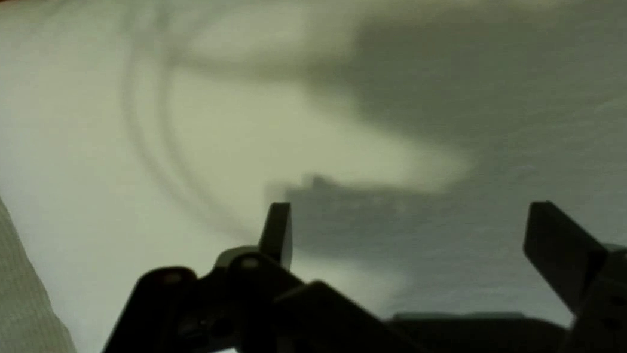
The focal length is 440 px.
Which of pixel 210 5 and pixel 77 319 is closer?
pixel 210 5

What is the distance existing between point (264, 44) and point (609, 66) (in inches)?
7.11

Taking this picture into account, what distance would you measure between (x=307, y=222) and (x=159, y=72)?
0.12 metres

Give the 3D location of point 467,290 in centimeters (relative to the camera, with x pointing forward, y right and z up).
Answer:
(26.3, 9.3, -6.9)

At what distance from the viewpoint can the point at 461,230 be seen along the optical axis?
0.25 m

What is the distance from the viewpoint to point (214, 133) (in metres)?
0.26

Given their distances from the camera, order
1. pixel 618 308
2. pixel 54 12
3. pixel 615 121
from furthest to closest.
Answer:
pixel 54 12
pixel 615 121
pixel 618 308

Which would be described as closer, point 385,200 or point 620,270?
point 620,270

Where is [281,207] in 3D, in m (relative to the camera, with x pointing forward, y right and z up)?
(0.153, -0.011, -0.011)

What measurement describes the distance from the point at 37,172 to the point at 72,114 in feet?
0.18

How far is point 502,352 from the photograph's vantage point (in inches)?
3.37

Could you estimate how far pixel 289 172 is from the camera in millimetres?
260

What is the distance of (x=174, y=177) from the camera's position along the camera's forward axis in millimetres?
282

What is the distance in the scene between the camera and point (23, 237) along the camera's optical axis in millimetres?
339

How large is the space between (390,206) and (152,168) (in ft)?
0.50

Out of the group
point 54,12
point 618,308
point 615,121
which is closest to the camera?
point 618,308

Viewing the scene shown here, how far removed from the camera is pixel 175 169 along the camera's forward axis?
0.917ft

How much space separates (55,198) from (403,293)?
246 millimetres

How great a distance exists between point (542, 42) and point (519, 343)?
0.592 feet

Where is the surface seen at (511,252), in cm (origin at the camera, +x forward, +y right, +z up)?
(25.2, 11.5, -4.4)

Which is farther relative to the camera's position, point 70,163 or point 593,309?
point 70,163

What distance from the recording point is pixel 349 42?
0.23m

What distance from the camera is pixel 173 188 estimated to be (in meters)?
0.28
